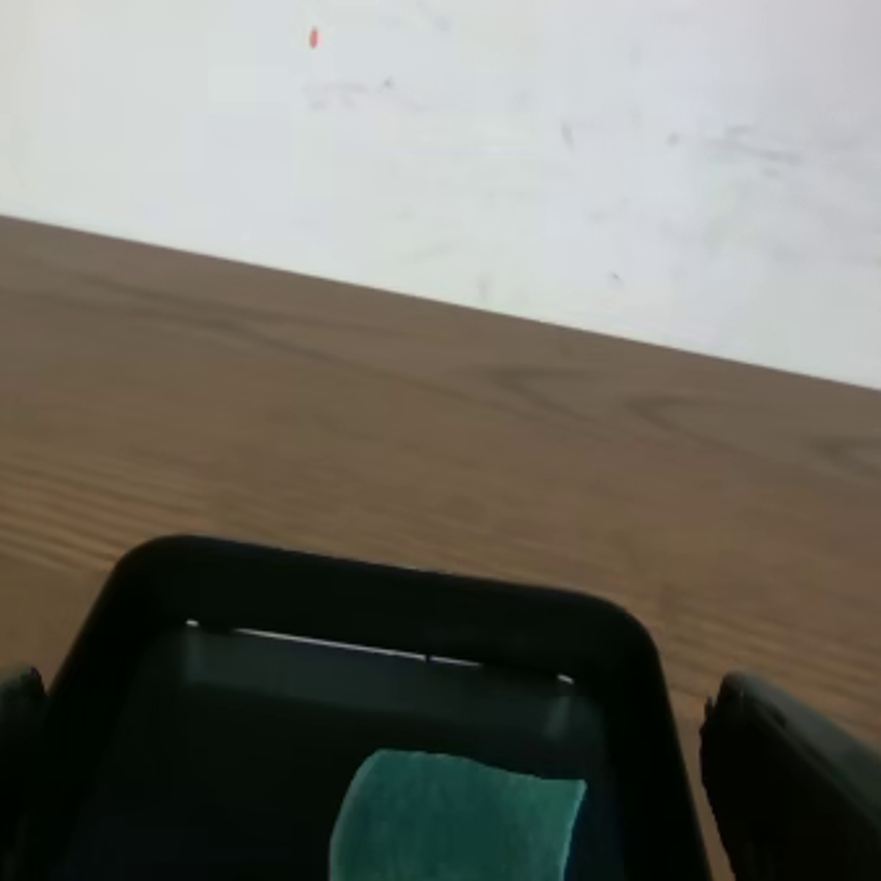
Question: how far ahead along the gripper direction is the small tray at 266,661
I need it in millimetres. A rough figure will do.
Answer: 168 mm

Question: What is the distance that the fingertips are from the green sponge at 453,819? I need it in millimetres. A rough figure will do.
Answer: 160 mm

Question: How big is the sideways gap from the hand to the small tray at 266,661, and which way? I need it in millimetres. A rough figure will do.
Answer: 42 mm to the left

